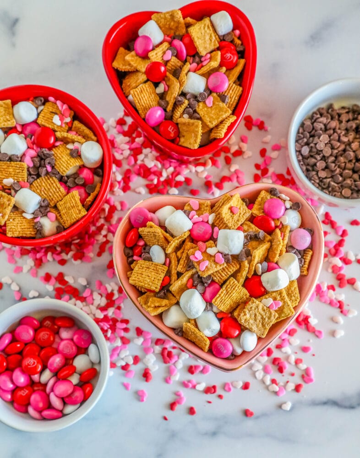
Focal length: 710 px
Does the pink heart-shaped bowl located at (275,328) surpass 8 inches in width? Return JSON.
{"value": false}
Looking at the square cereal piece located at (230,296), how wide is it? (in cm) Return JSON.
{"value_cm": 2}
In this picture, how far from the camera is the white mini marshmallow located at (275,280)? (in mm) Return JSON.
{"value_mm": 429}
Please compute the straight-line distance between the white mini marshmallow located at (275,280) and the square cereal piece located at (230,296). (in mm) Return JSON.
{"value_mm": 29}
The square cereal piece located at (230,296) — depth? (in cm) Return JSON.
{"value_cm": 43}
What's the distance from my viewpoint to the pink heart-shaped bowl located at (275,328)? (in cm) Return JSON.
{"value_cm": 44}
